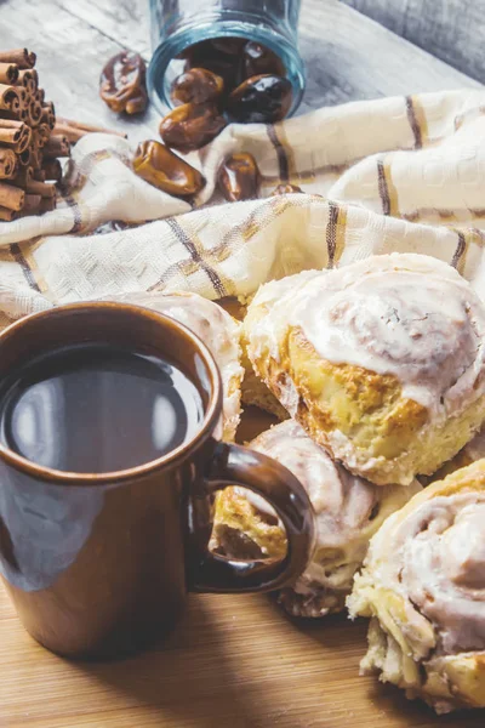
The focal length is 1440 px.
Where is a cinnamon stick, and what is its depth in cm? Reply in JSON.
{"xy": [80, 129], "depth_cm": 83.6}
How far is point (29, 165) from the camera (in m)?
0.778
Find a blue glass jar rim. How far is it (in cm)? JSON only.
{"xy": [223, 32], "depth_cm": 84.9}
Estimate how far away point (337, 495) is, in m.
0.589
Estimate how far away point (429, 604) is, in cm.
54.9
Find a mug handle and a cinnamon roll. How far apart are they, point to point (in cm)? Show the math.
Mug handle: pixel (285, 508), depth ≈ 52.9 cm
Cinnamon roll: pixel (332, 522), depth ≈ 58.1 cm
Offset in the image plane ≈ 2.3 cm
Depth offset = 58.1 - 52.9 = 5.2 cm
Total distance = √(offset in the image plane² + depth offset²) = √(2.3² + 5.2²) = 5.7 cm
